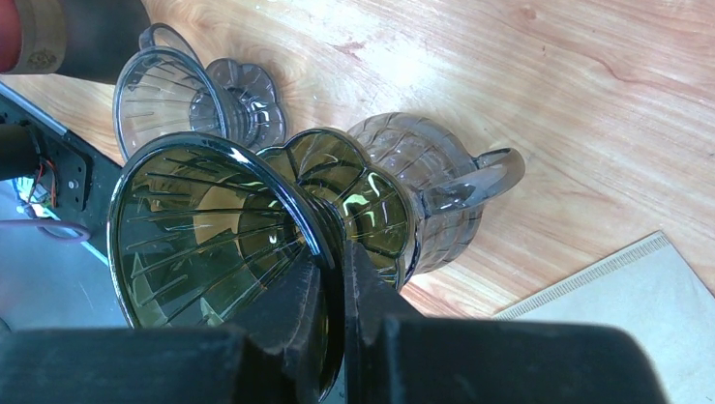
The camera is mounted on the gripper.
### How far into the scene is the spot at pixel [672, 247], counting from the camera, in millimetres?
240

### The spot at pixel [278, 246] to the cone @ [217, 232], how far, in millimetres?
27

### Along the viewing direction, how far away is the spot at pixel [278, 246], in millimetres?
181

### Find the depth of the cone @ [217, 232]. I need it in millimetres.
172

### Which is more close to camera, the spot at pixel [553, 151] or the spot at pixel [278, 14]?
spot at pixel [553, 151]

